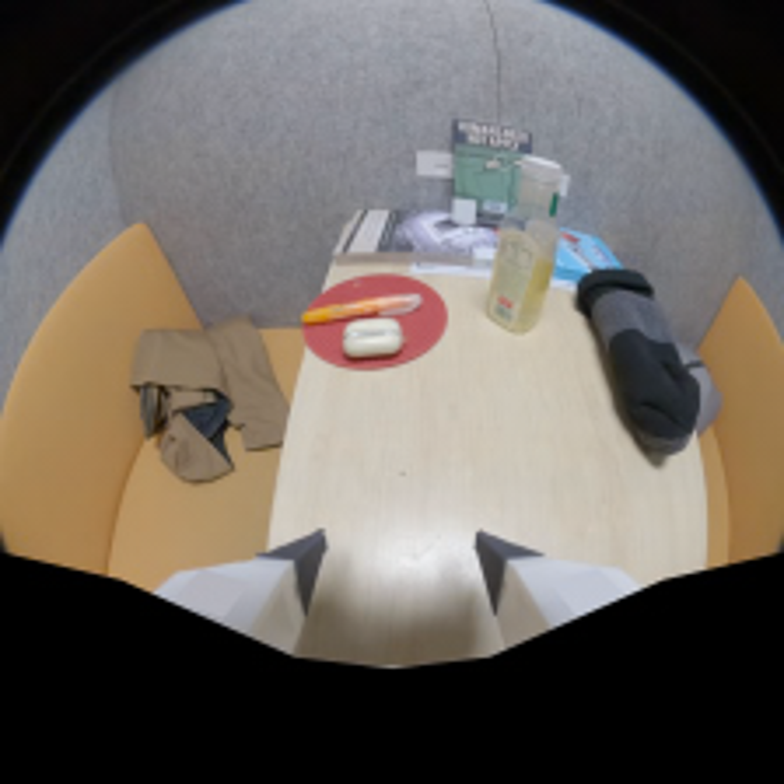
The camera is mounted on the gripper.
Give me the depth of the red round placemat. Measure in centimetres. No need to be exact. 34 centimeters
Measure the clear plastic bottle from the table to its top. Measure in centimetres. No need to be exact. 19 centimeters
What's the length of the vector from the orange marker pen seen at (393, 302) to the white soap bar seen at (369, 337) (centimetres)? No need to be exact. 7 centimeters
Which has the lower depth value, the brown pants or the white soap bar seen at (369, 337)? The white soap bar
